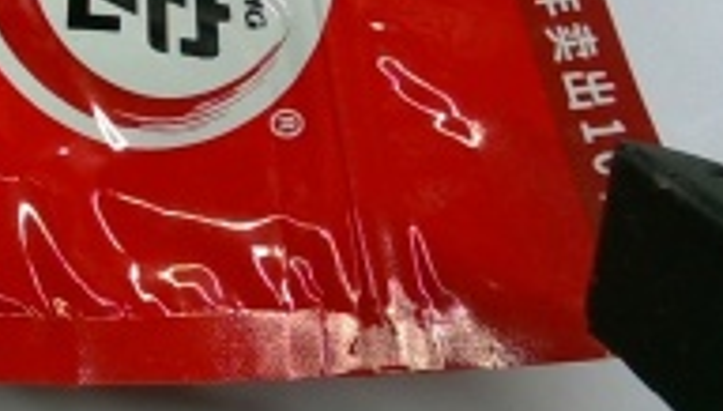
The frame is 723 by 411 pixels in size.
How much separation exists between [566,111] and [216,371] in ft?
0.221

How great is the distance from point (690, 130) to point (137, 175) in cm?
12.2

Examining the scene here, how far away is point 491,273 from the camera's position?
0.125 metres

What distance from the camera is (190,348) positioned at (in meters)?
0.111

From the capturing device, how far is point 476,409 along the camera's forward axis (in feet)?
0.459

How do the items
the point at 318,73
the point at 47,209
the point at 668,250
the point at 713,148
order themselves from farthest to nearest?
the point at 713,148 → the point at 318,73 → the point at 47,209 → the point at 668,250

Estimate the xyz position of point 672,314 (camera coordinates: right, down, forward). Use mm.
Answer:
(30, 10, 89)

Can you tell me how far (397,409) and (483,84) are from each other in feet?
0.174

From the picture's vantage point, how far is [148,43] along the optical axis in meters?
0.130

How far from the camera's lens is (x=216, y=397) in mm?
122

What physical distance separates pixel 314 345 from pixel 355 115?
0.038 metres

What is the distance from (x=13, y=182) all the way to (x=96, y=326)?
0.080ft

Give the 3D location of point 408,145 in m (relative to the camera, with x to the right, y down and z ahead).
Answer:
(0.007, -0.010, 0.132)

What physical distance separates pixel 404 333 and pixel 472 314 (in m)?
0.010

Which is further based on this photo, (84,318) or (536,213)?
(536,213)

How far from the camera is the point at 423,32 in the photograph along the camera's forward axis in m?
0.141

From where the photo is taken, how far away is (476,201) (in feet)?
0.426

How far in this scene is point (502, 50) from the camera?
14.0cm

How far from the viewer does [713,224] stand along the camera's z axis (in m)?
0.083

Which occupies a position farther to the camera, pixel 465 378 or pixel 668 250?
pixel 465 378

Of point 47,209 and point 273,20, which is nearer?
point 47,209

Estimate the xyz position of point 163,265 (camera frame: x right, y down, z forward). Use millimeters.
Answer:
(-28, 9, 115)

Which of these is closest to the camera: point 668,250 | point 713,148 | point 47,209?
point 668,250
